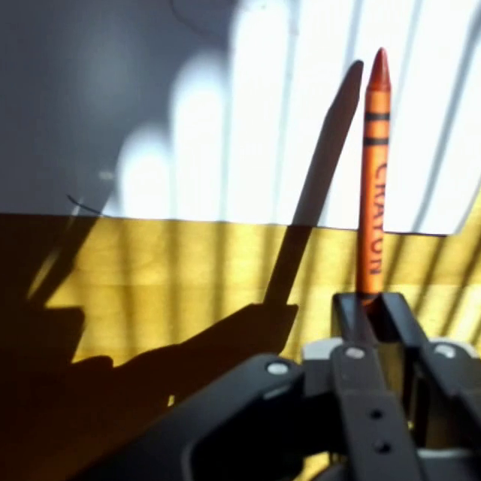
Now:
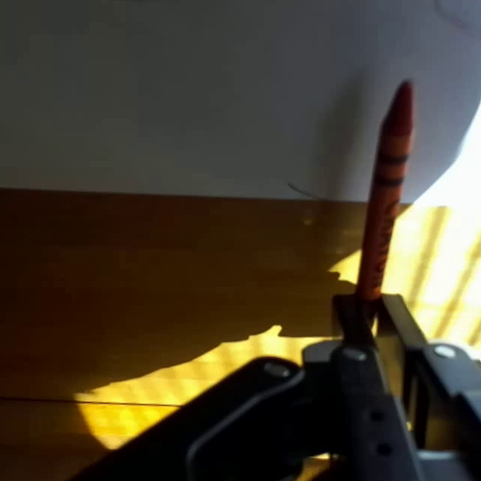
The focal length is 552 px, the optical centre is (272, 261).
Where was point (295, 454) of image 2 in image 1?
on the gripper
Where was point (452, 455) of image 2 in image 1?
on the gripper
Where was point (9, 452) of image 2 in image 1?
out of view
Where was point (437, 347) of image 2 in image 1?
on the gripper
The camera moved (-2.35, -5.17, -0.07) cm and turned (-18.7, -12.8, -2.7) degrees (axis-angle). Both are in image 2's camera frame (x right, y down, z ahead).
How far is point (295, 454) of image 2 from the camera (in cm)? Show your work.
Match in image 1: it moves with the camera, so can't triangulate
Estimated depth ≈ 12.3 cm
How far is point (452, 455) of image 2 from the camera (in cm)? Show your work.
Match in image 1: it moves with the camera, so can't triangulate
Estimated depth ≈ 9.6 cm
